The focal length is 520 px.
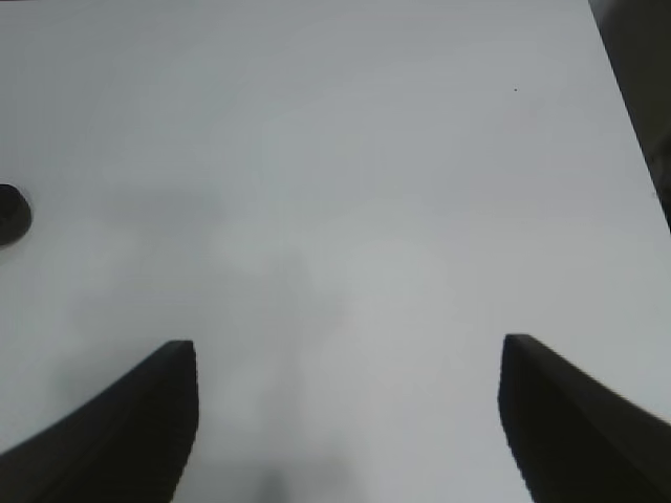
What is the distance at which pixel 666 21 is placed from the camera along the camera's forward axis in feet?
2.807

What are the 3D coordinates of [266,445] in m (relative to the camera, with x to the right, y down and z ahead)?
(-0.041, 0.127, 0.315)

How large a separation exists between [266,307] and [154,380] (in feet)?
0.867

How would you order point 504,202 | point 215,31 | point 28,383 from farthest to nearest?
1. point 215,31
2. point 504,202
3. point 28,383

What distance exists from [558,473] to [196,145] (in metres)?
0.391

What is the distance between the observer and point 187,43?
498 mm

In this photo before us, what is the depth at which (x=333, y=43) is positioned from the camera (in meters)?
0.499

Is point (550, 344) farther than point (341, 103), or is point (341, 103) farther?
point (341, 103)

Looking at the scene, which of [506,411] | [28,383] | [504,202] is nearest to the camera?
[506,411]

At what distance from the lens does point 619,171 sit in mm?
423

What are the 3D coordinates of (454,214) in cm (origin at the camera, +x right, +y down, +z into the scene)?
(9.1, -1.5, 40.1)

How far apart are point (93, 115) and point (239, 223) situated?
171mm

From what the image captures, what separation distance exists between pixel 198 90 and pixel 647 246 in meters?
0.383

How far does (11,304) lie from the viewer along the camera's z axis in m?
0.360

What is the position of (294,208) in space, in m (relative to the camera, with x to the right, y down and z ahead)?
(-0.032, -0.020, 0.403)

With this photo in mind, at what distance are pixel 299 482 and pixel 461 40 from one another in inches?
16.08

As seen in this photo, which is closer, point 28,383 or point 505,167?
point 28,383

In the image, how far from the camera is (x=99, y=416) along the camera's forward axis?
0.085 m

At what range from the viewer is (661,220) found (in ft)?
1.310

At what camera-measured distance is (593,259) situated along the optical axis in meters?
0.382

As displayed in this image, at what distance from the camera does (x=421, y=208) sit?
40.4 centimetres

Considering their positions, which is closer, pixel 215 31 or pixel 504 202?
pixel 504 202

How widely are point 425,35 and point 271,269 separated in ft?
0.937
